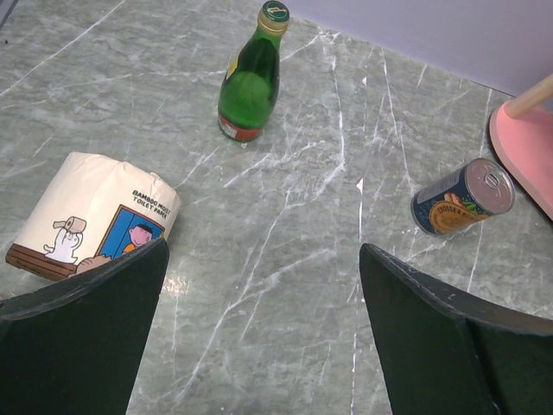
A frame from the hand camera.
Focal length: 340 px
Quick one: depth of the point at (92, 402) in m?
About 0.091 m from the camera.
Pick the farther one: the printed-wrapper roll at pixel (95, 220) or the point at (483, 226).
Probably the point at (483, 226).
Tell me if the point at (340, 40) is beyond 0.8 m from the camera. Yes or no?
No.
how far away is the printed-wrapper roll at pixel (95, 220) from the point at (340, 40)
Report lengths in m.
Approximately 0.499 m.
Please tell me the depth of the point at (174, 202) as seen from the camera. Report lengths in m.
Depth: 0.328 m.
